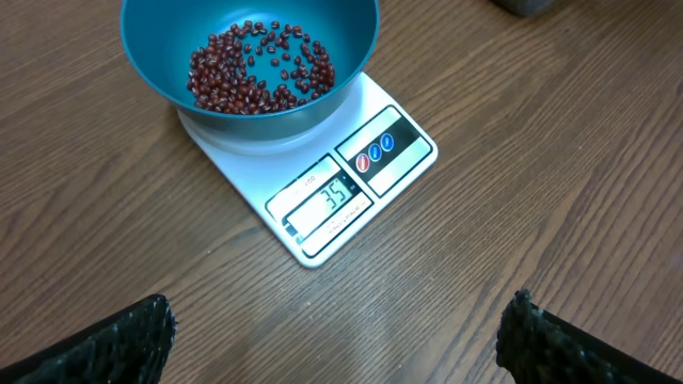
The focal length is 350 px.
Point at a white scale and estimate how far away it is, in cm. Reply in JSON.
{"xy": [318, 179], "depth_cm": 27.5}
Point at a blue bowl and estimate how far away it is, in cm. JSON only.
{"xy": [167, 26], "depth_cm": 25.7}
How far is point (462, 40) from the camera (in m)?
0.36
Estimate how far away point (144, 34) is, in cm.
23.2
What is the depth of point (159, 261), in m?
0.26
